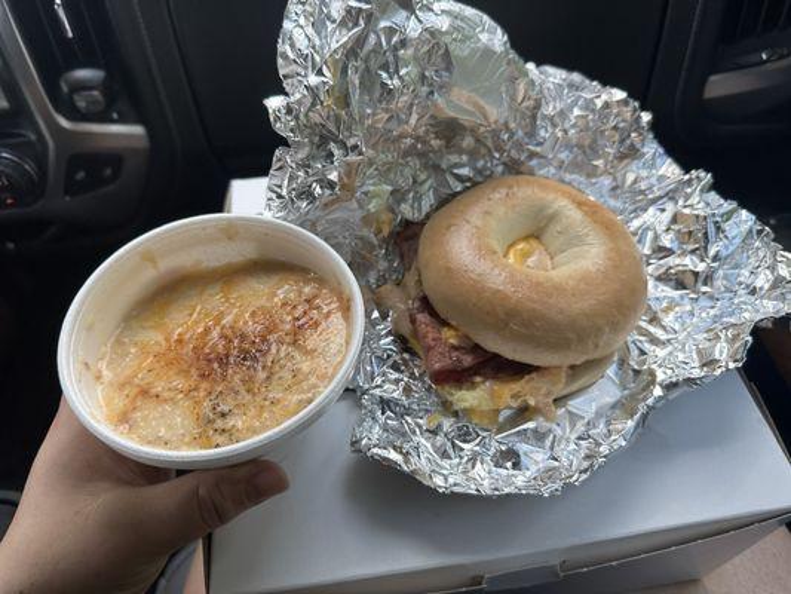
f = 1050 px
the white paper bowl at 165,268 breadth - 124 mm
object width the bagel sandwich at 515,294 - 109 mm
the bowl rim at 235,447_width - 114 mm
